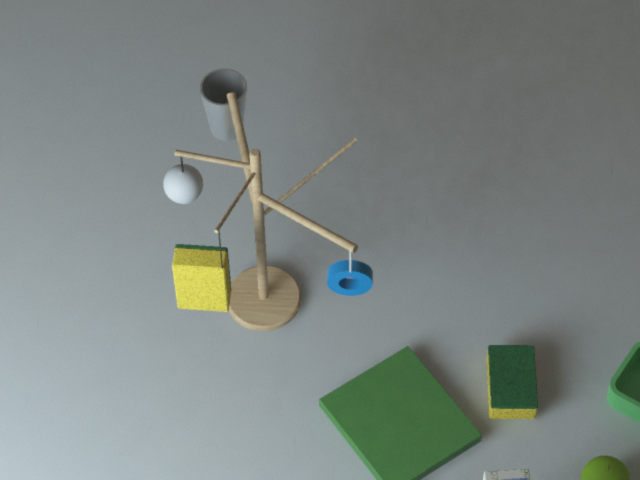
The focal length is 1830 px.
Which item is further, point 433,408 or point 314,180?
point 314,180

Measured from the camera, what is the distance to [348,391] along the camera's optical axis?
2733 millimetres

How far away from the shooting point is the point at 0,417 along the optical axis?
2.74m

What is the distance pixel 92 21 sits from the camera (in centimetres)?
317.3

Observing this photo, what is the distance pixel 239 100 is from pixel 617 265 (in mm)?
664

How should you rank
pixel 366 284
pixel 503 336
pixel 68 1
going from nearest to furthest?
pixel 366 284 < pixel 503 336 < pixel 68 1

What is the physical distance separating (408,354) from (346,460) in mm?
194

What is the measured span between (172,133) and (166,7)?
277 mm

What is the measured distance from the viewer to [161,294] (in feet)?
9.37

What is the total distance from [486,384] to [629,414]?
217 mm

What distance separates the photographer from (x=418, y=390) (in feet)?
8.97

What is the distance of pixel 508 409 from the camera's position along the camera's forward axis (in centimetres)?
270.4

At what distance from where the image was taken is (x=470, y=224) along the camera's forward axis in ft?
9.61

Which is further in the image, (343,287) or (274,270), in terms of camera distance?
(274,270)

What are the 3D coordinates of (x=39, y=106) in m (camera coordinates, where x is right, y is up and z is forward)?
(-0.470, 0.224, 3.069)

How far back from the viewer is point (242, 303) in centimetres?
283.0

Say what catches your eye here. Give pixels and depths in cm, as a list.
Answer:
- cup (219, 100): 276.7 cm
- ball (183, 184): 257.6 cm

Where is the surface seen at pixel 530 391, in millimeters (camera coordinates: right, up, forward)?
(312, -224, 2712)
